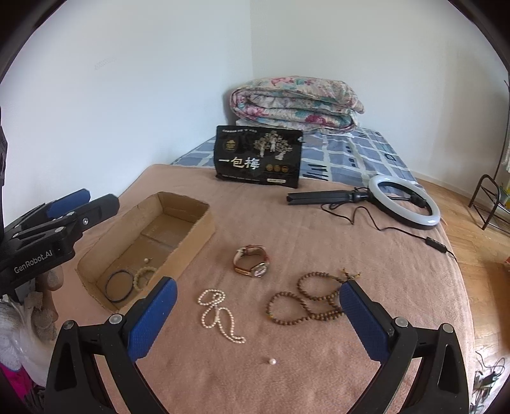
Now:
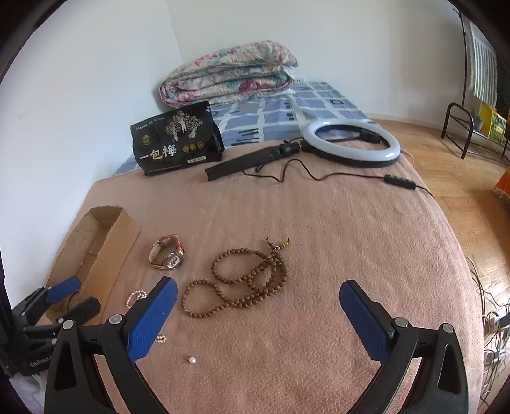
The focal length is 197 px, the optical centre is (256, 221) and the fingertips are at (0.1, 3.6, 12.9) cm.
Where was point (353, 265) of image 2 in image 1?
[400, 301]
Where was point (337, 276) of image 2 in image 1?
[390, 307]
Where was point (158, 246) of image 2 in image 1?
[242, 252]
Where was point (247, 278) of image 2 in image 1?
[330, 297]
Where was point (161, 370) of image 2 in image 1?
[234, 369]
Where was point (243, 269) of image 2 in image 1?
[324, 290]
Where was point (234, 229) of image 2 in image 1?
[316, 255]
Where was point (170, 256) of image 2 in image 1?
[259, 265]
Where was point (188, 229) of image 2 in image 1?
[272, 244]
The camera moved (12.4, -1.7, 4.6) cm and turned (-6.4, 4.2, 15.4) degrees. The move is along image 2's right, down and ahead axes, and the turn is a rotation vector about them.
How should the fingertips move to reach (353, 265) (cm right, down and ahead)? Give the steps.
Match in image 1: (400, 301)
Lens distortion: too large to triangulate
Depth by eye ≈ 22.6 cm
Right of the camera ≈ 12.4 cm
Down from the camera ≈ 5.7 cm
From the fingertips = (right, down, depth) - fingertips = (12.4, 5.7, 22.6) - (0.1, 3.6, 12.9) = (12.3, 2.1, 9.7) cm
Is that point where the fingertips would close? no
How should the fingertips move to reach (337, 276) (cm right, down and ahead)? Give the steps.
Match in image 1: (390, 307)
Lens distortion: too large to triangulate
Depth by eye ≈ 22.2 cm
Right of the camera ≈ 10.0 cm
Down from the camera ≈ 6.8 cm
From the fingertips = (right, down, depth) - fingertips = (10.0, 6.8, 22.2) - (0.1, 3.6, 12.9) = (9.9, 3.2, 9.3) cm
Is that point where the fingertips would close? no
